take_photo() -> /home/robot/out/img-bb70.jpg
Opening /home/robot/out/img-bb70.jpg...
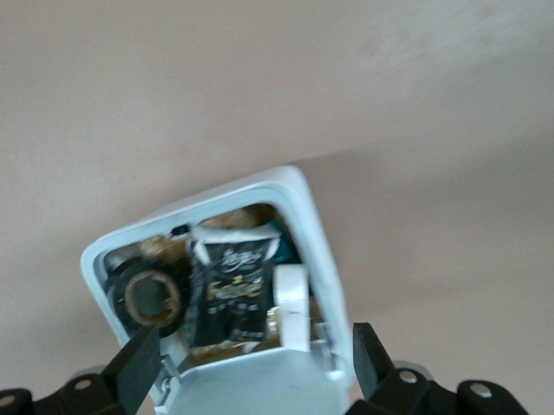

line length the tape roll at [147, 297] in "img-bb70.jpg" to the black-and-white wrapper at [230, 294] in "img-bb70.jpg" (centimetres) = 6
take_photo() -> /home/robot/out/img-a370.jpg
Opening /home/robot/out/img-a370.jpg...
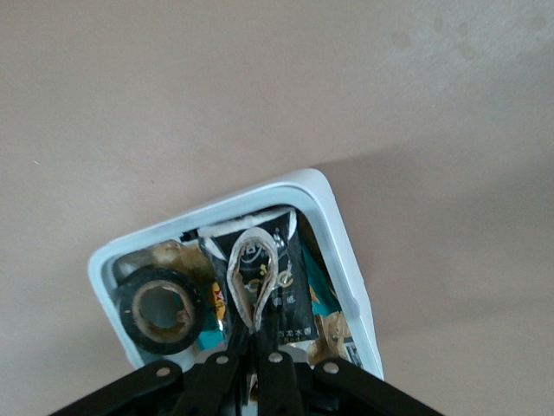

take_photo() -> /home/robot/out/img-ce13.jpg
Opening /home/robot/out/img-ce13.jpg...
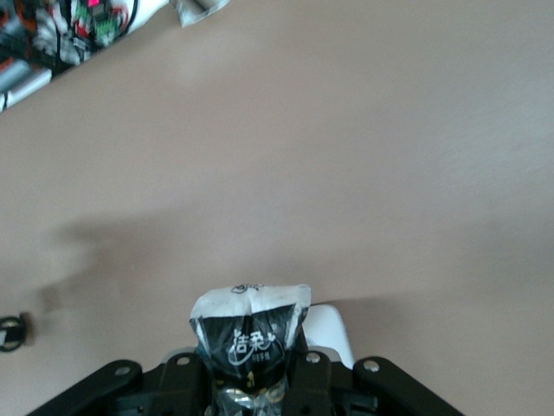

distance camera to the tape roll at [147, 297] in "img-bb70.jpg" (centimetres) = 24
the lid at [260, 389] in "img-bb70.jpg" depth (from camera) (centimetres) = 25
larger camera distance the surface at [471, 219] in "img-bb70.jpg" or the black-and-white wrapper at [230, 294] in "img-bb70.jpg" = surface at [471, 219] in "img-bb70.jpg"
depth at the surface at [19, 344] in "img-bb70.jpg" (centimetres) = 39
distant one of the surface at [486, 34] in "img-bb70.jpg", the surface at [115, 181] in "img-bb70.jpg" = surface at [115, 181] in "img-bb70.jpg"
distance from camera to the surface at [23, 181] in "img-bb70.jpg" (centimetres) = 34
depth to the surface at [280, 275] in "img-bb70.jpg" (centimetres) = 24
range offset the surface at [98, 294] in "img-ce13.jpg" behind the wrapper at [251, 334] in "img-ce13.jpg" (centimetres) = 37
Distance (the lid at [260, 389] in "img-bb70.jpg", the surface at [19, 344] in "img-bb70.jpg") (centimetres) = 33
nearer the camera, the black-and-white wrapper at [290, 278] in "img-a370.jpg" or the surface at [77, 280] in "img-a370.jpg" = black-and-white wrapper at [290, 278] in "img-a370.jpg"
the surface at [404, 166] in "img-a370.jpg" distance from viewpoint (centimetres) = 26
